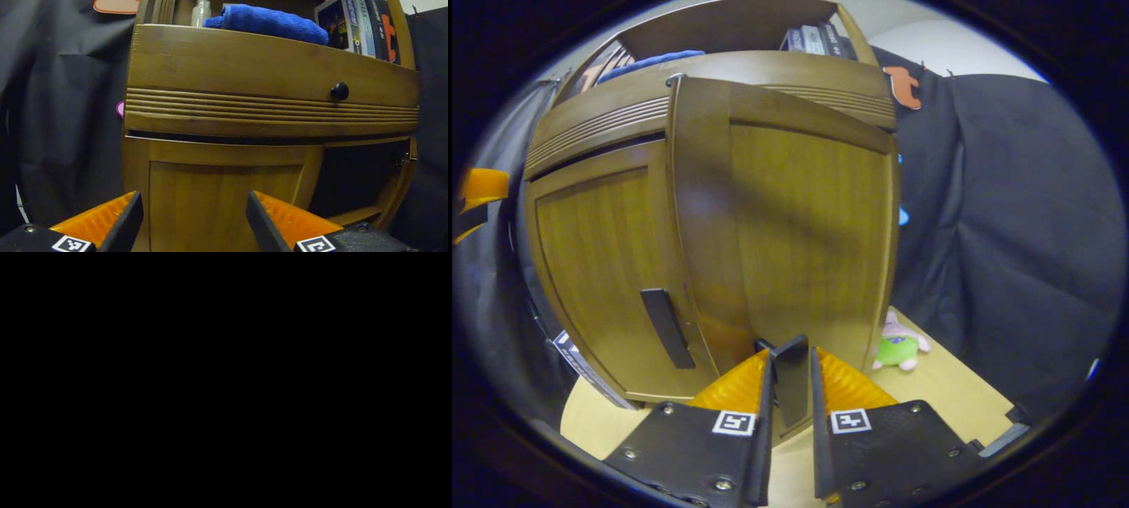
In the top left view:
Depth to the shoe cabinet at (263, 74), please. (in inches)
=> about 9 inches
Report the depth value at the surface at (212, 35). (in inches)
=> about 9 inches
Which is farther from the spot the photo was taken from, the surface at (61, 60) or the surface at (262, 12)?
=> the surface at (61, 60)
